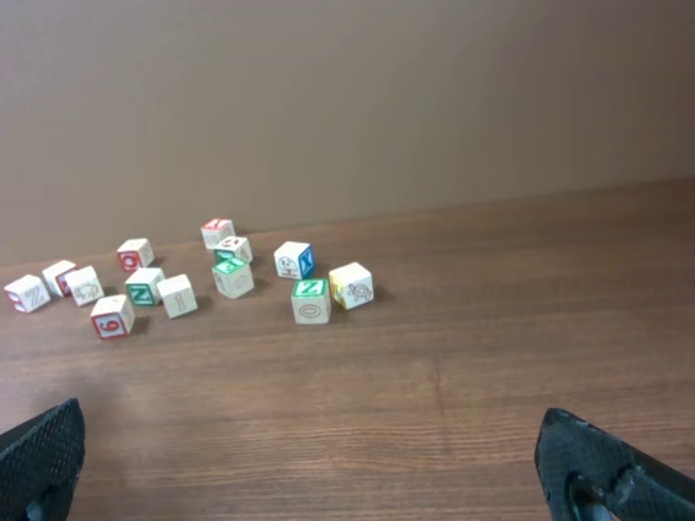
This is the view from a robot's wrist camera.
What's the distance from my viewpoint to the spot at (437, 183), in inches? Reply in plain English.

The distance between the lens and the spot at (437, 183) is 24.3 in.

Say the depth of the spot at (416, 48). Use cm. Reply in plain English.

The camera sees the spot at (416, 48) at a depth of 53.7 cm.

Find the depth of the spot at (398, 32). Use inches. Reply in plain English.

The range from the camera to the spot at (398, 32) is 20.8 in.

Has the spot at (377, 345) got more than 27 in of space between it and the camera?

No

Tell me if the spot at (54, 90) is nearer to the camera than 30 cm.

No

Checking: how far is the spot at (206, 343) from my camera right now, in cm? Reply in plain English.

The spot at (206, 343) appears at a camera distance of 42.2 cm.

